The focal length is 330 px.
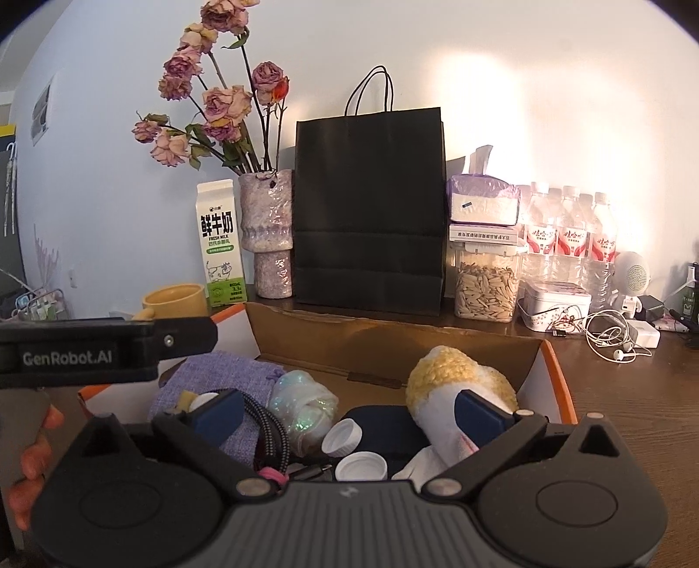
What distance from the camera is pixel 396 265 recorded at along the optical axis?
1.642 ft

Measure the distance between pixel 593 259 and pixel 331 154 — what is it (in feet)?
1.578

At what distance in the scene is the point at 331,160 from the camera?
488 millimetres

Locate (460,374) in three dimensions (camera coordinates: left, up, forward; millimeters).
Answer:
(-71, -38, 199)

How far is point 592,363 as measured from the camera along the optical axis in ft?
1.089

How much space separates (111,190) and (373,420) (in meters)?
1.158

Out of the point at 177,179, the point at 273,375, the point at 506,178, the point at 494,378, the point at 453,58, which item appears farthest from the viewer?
the point at 177,179

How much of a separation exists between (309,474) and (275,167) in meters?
0.532

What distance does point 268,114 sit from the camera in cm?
44.5

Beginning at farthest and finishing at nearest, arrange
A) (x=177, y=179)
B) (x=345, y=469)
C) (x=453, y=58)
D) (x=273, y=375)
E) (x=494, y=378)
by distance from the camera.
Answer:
(x=177, y=179) → (x=453, y=58) → (x=273, y=375) → (x=494, y=378) → (x=345, y=469)

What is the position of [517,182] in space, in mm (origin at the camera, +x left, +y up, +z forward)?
(-289, 230, 478)

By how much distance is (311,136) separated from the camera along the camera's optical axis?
484mm

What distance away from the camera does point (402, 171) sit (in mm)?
449

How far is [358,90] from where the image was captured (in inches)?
19.84

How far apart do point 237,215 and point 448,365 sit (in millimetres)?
495

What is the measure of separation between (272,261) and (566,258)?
0.526m

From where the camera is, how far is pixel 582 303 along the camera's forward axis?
1.314 feet

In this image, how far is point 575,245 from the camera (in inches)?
17.44

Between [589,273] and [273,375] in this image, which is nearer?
[273,375]

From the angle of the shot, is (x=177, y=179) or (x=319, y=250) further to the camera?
(x=177, y=179)

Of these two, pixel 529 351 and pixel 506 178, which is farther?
pixel 506 178

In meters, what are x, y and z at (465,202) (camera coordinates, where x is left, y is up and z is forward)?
(-0.158, 0.155, 0.411)

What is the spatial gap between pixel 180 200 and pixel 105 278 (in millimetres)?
577
